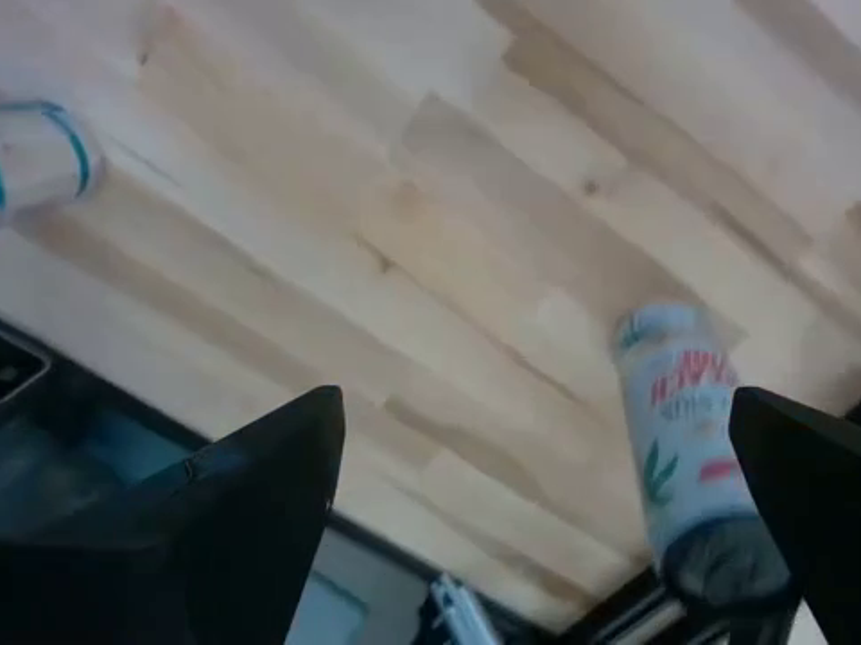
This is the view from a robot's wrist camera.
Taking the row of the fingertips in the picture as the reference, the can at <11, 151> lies above it.
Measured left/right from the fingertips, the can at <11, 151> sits 22.8 cm to the left.
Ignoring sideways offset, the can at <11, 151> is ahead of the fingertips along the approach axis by 17.1 cm.
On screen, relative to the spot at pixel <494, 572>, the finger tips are higher.
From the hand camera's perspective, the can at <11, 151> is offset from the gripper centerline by 3.4 cm up.
